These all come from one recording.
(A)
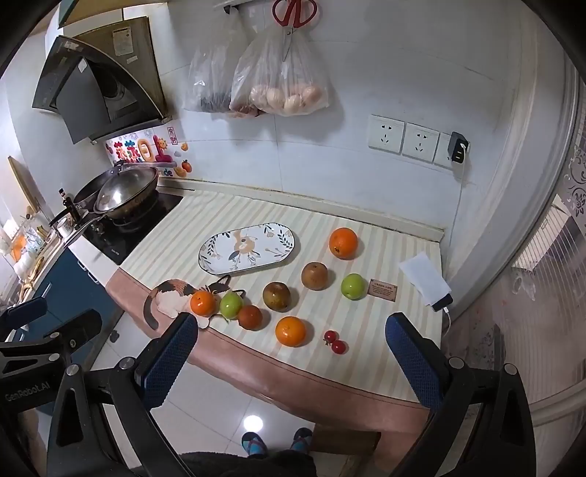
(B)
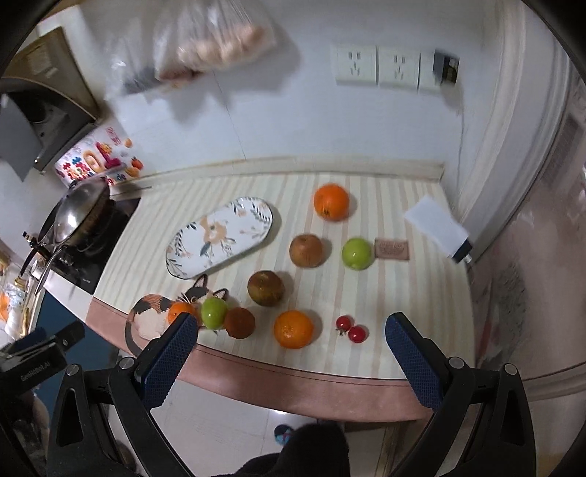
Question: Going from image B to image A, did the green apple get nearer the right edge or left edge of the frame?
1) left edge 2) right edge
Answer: 2

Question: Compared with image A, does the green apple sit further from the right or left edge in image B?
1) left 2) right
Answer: 2

